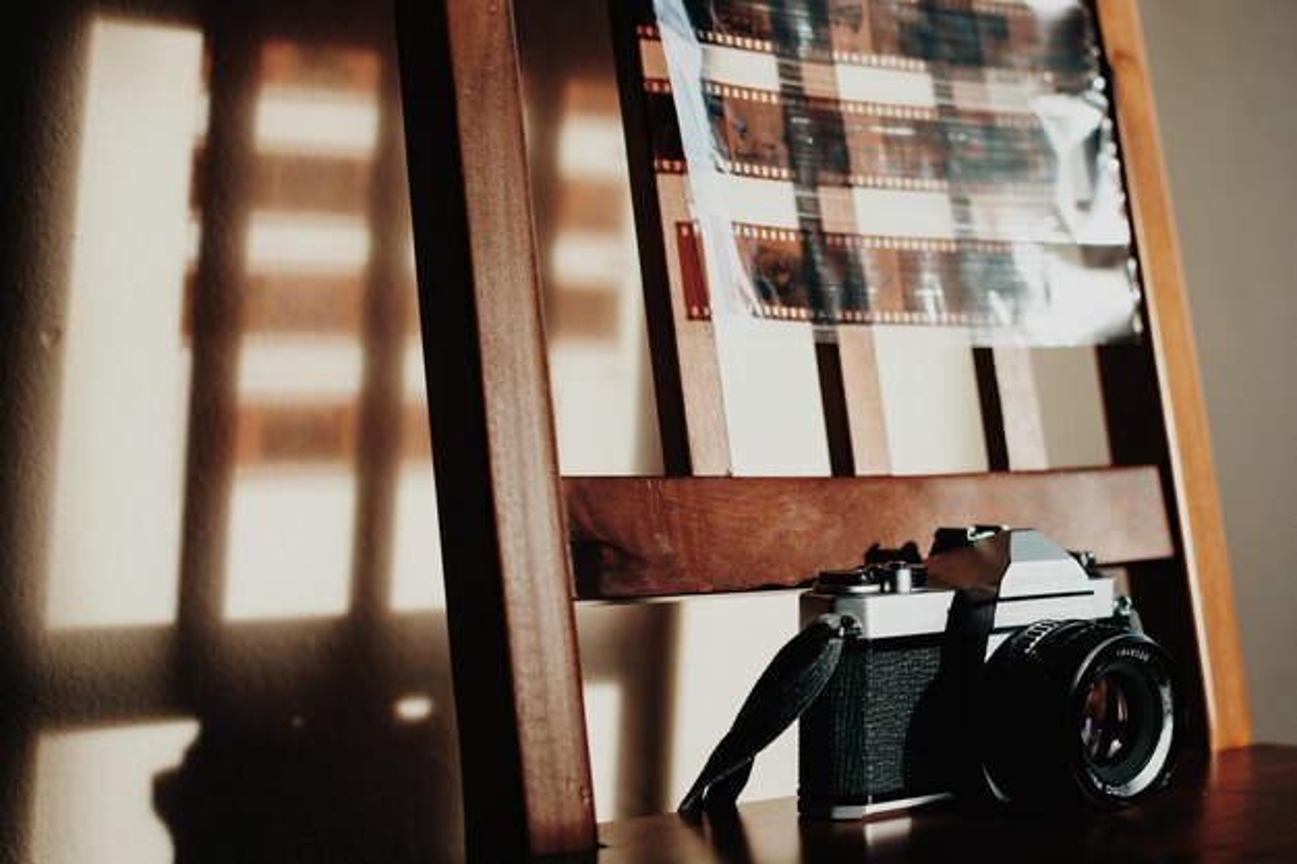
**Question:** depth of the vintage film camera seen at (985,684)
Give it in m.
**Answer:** About 0.778 m from the camera.

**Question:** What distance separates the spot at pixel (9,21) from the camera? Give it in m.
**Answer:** The camera is 0.867 m from the spot at pixel (9,21).

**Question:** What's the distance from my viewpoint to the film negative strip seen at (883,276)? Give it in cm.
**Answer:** Roughly 91.8 cm.

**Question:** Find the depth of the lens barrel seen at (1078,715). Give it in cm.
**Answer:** Approximately 74.7 cm.

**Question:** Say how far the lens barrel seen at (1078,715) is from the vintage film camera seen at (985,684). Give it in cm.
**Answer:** The distance is about 4.3 cm.

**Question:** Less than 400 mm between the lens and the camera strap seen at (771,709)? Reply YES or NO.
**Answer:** NO

